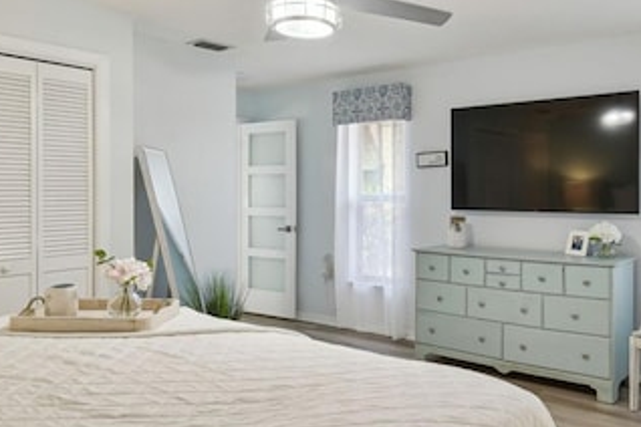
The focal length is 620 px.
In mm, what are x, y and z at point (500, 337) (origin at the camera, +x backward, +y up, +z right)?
(-4149, -849, 1247)

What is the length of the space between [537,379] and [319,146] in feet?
9.48

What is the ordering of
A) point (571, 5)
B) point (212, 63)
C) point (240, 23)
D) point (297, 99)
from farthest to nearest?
1. point (297, 99)
2. point (212, 63)
3. point (240, 23)
4. point (571, 5)

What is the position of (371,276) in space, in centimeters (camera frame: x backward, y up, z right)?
(-552, -56, 48)

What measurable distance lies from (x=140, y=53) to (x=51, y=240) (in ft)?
4.72

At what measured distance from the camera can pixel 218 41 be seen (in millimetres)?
4428

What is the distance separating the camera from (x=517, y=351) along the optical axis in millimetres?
4066

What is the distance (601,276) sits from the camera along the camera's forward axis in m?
3.66

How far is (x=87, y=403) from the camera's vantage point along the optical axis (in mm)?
1541

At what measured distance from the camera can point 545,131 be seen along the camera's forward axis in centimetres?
429

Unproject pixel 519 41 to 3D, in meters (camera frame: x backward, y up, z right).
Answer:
(-4.23, 1.22, 1.41)

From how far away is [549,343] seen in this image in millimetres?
3877

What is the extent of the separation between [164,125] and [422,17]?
245 centimetres

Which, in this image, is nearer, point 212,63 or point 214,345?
point 214,345

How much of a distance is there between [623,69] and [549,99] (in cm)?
54

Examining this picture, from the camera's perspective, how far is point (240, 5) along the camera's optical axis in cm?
357

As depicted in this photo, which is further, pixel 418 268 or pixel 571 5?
pixel 418 268

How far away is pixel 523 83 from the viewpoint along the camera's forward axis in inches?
176

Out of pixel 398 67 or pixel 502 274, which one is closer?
pixel 502 274

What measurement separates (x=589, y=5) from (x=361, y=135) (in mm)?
2515

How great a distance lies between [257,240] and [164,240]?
2324 mm

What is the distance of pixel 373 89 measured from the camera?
5.23 m

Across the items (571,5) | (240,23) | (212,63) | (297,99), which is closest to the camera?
(571,5)
